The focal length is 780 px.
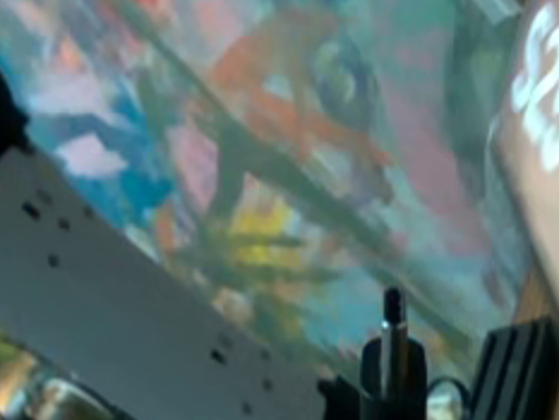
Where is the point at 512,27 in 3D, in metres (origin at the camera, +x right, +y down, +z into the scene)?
(0.260, -0.204, 0.851)

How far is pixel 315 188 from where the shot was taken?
120.1cm

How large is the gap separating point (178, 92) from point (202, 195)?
218 millimetres

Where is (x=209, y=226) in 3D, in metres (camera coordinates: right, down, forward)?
(-0.119, 0.031, 1.410)

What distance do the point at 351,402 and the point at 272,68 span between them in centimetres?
73.0

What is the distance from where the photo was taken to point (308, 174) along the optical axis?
118.5 cm

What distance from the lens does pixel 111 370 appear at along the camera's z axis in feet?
1.153

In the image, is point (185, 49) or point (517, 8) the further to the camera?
point (185, 49)

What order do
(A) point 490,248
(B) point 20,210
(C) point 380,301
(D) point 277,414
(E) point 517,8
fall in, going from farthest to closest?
1. (C) point 380,301
2. (A) point 490,248
3. (E) point 517,8
4. (D) point 277,414
5. (B) point 20,210

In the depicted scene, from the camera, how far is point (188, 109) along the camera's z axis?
3.989ft

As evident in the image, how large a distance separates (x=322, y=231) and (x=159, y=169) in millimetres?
303

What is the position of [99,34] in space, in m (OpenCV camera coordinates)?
(-0.261, -0.257, 1.193)

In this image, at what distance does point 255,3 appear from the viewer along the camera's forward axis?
1.007 meters

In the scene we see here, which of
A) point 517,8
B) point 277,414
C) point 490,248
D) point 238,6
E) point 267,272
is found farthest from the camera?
point 267,272

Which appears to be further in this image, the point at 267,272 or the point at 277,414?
the point at 267,272

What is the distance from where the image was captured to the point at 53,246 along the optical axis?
1.145 ft

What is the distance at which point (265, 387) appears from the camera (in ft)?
1.256

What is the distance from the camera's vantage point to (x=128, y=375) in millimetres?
354

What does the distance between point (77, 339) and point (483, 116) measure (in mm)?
716

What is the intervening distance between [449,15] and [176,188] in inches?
25.26

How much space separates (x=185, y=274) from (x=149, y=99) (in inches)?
17.29

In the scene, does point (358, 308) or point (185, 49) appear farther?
point (358, 308)

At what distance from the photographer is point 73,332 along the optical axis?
13.58 inches
